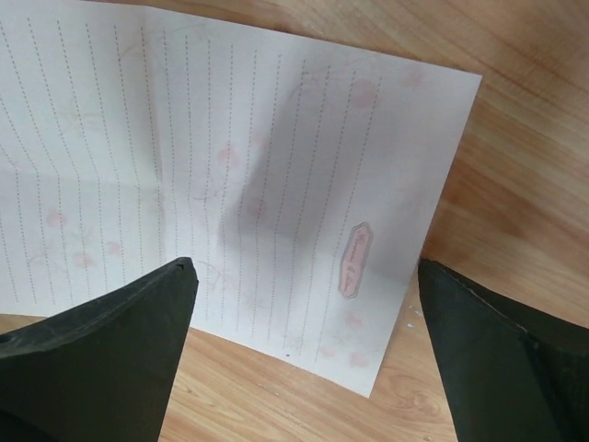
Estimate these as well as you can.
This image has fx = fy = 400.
[request] please estimate depth for the spot at pixel (213,63)
[A] 13.3 cm
[B] 27.1 cm
[reply] [A]
[request] How far back from the lens is the spot at pixel (51,415)?
[A] 4.3 cm
[B] 6.8 cm
[reply] [B]
[request] What's the camera's distance to the spot at pixel (347,340)?
[A] 8.1 cm
[B] 17.7 cm
[reply] [B]
[request] camera distance: the spot at pixel (256,204) less than the spot at pixel (379,98)?
[A] No
[B] Yes
[reply] [A]
